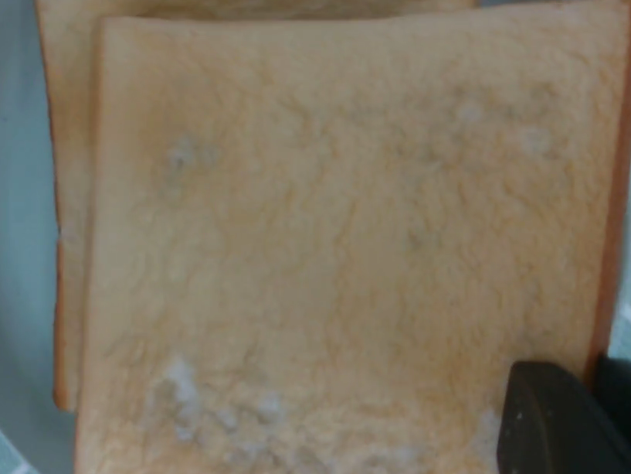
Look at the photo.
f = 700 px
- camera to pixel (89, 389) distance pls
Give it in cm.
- 13.5 centimeters
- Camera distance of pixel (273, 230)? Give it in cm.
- 13.0 centimeters
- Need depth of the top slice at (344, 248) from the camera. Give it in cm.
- 12.7 centimeters
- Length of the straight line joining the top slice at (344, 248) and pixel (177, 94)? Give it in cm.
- 4.4 centimeters
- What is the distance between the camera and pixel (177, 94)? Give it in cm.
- 13.4 centimeters
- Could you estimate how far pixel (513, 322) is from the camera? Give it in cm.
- 12.0 centimeters
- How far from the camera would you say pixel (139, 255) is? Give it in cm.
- 13.5 centimeters
